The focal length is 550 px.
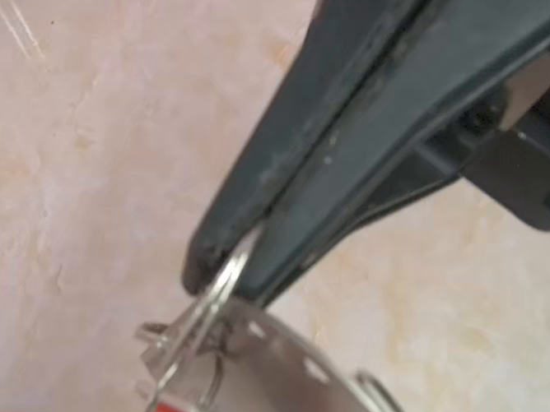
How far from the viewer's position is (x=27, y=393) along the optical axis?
390mm

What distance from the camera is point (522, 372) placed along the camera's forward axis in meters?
0.359

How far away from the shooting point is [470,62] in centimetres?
7.4

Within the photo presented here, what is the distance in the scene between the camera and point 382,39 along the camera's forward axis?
7.5 centimetres

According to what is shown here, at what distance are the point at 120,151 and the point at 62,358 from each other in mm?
186

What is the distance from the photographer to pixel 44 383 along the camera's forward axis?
0.393 metres

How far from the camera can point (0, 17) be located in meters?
0.649

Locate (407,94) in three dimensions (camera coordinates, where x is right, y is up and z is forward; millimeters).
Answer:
(17, 13, 73)

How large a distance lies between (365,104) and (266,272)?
0.95 inches

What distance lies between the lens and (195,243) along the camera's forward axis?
2.77 inches

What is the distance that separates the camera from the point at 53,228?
1.541 feet

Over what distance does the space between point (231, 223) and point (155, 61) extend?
533 millimetres

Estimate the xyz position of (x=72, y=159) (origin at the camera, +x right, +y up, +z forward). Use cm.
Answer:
(-19.2, 4.0, 51.0)

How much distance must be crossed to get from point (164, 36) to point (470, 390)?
0.436 metres

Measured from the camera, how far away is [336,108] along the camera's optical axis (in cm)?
7.3

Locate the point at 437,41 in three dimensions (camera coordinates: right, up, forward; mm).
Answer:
(21, 20, 74)
